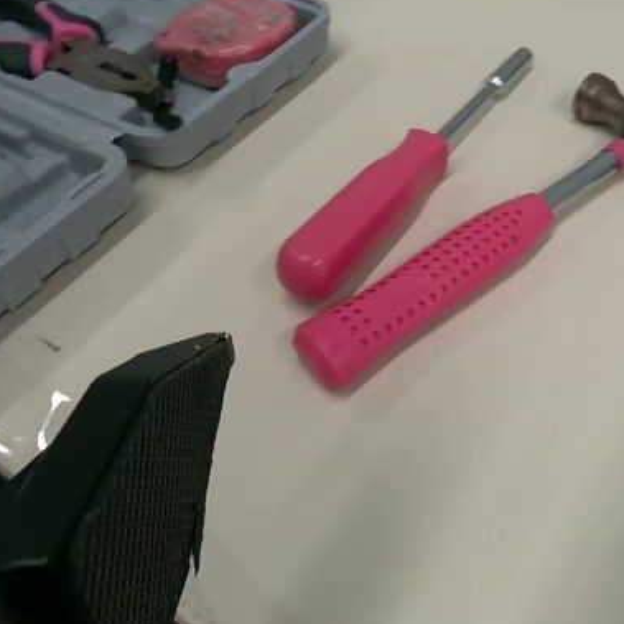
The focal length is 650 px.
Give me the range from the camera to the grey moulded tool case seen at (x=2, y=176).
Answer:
0.229 m
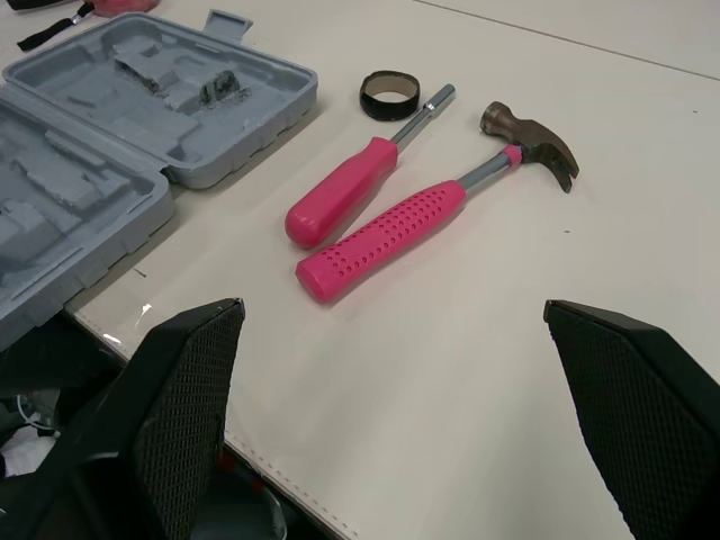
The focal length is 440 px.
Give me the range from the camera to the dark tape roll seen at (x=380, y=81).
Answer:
0.305 m
